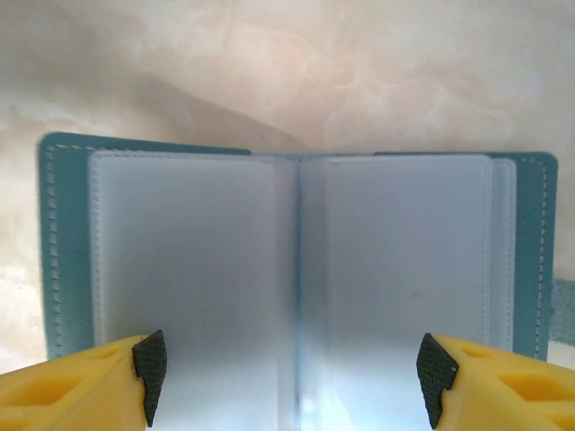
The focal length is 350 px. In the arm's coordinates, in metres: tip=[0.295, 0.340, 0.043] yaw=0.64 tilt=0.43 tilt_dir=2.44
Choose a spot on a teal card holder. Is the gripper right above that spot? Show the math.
Teal card holder: pixel (63, 269)
Going straight down, the gripper lands at: (295, 327)
Offset right in the picture ~ -0.064 m
Offset up in the picture ~ 0.021 m
Picture right, in the arm's axes = (cos(yaw), sin(yaw)) = (cos(0.64), sin(0.64)) = (0.802, 0.597)
Picture up, in the arm's axes = (-sin(yaw), cos(yaw)) = (-0.597, 0.802)
Move = offset right * picture right + offset up * picture up = -0.064 * (0.802, 0.597) + 0.021 * (-0.597, 0.802) = (-0.064, -0.021) m
Goal = tip + move = (0.295, 0.340) + (-0.064, -0.021) = (0.231, 0.319) m
Distance to move = sqrt((-0.064)**2 + (-0.021)**2) = 0.067 m
Lined up (within 0.02 m)? 0.067 >= 0.02, so no
